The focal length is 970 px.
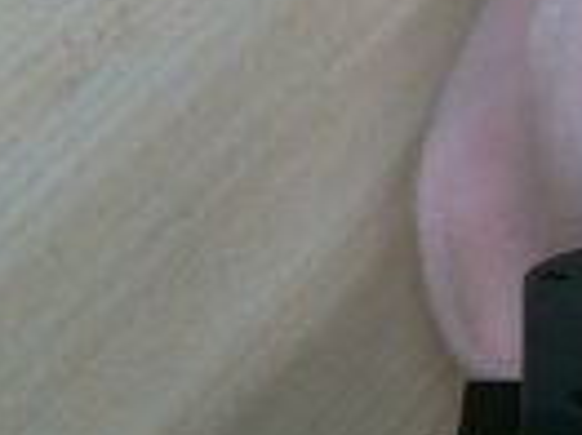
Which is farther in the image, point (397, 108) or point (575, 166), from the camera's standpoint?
point (397, 108)

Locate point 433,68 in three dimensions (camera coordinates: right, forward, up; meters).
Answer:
(0.022, 0.146, 0.022)

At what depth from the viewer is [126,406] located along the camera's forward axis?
0.132 meters

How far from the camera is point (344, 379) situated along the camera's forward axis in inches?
5.26

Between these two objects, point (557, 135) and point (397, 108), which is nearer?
point (557, 135)

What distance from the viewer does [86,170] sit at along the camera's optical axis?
14.0 centimetres

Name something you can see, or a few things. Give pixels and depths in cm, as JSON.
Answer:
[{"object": "desk", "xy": [2, 130], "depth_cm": 14.1}]

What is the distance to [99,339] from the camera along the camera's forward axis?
0.134 m

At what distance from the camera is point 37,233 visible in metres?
0.137

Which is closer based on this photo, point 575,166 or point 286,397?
point 575,166

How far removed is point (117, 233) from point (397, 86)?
0.145 ft

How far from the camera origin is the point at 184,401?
0.434ft

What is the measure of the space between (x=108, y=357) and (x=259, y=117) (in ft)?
0.127

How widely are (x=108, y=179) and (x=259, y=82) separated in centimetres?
2.5

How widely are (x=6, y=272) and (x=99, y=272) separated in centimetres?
1.1

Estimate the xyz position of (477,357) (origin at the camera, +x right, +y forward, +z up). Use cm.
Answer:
(2.4, 12.2, -1.8)

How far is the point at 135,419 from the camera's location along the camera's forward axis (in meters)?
0.132

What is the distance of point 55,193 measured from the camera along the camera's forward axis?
13.9 cm
